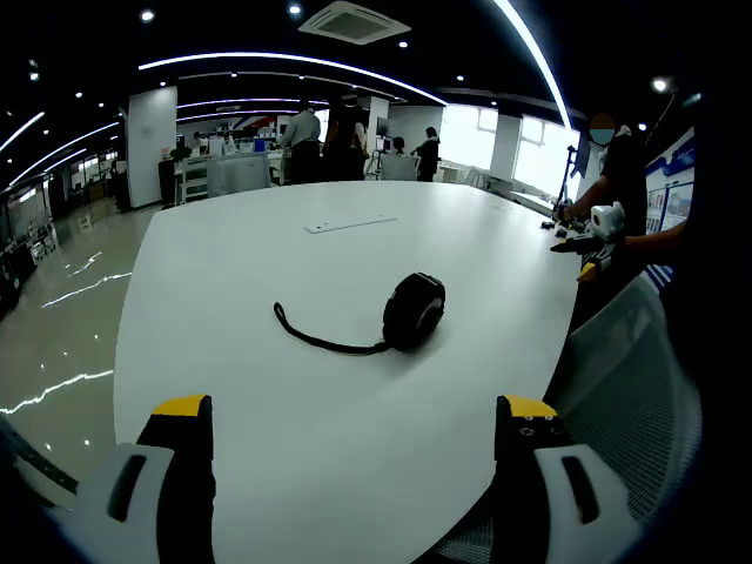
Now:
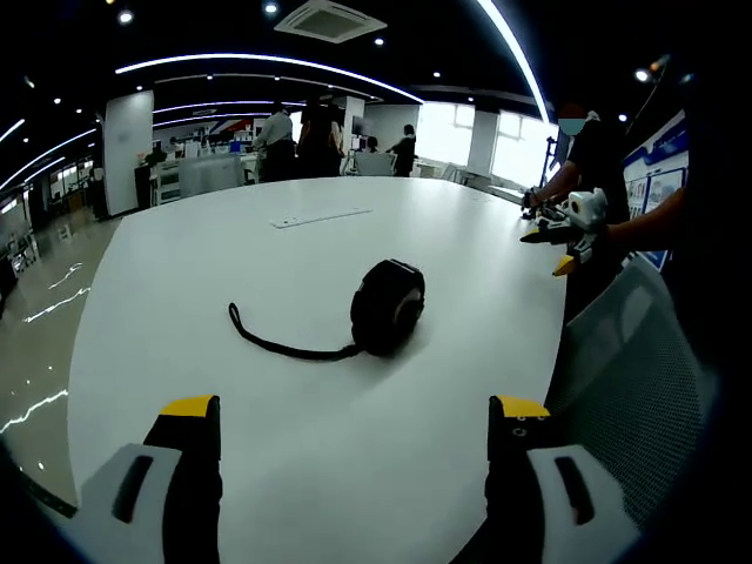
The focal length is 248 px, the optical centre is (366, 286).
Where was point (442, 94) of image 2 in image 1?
[465, 97]
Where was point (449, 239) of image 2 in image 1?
[469, 248]
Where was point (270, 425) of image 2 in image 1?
[312, 408]
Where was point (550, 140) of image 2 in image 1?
[571, 148]
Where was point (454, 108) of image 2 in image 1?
[477, 111]
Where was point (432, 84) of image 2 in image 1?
[456, 86]
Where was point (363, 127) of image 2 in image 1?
[387, 128]
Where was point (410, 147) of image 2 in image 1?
[434, 149]
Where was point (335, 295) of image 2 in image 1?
[366, 299]
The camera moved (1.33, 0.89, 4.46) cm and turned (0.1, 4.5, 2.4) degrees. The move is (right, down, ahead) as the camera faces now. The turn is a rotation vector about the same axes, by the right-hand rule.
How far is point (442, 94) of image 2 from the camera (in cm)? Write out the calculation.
Same point in image 1: (465, 97)
Lens distortion: too large to triangulate
Depth by eye ≈ 471.0 cm
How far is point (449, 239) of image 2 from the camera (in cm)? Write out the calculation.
Same point in image 1: (469, 248)
Lens distortion: too large to triangulate
Depth by eye ≈ 59.7 cm
